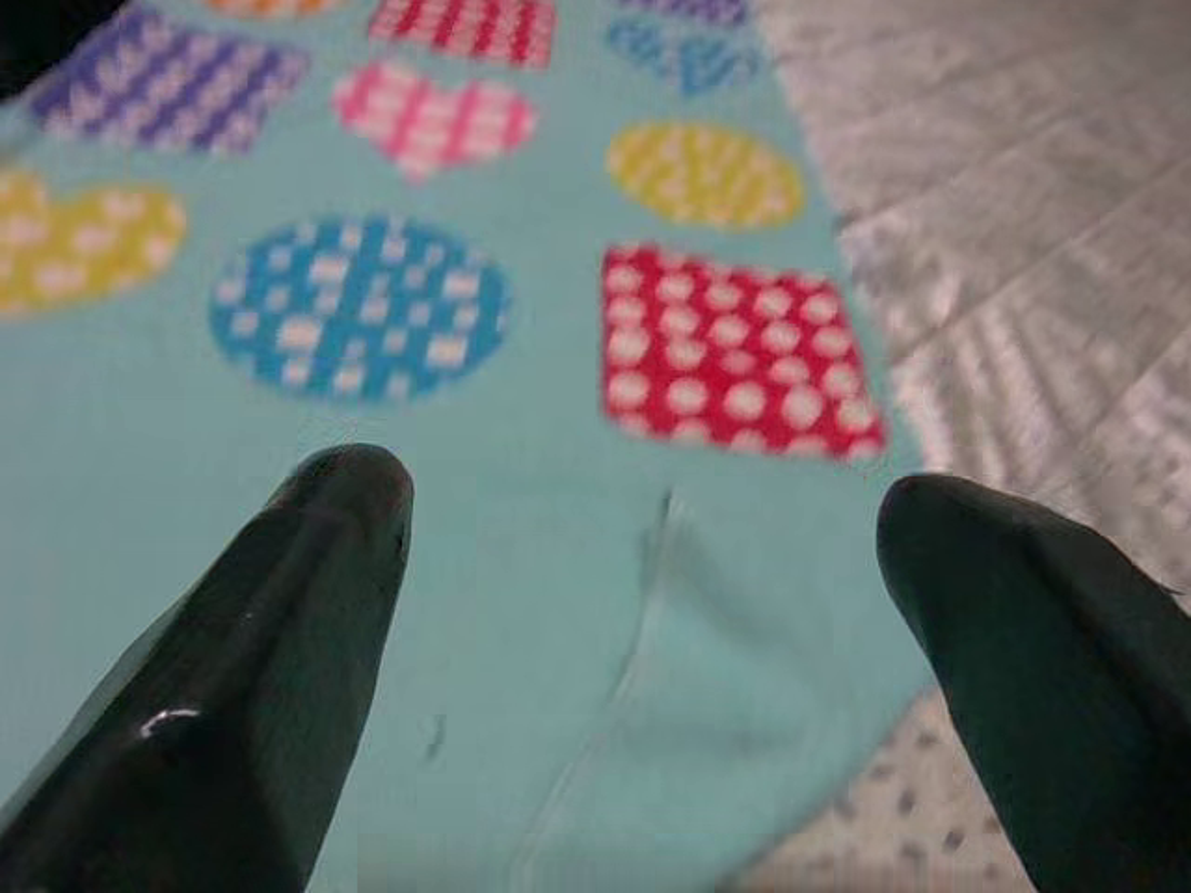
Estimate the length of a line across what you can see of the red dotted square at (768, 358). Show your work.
True size ≈ 13.2 cm
Opposite edges: (606, 334), (862, 373)
Size in the image = √((862 - 606)² + (373 - 334)²) = 259 px
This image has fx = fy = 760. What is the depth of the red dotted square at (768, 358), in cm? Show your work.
Distance from the camera = focal length × true size / size in the image = 760 × 13.2 / 259 = 38.7 cm
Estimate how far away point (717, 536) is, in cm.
29.2
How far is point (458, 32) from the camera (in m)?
0.555
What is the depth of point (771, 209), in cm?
47.2
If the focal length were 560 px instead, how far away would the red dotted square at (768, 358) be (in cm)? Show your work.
Distance from the camera = focal length × true size / size in the image = 560 × 13.2 / 259 = 28.5 cm
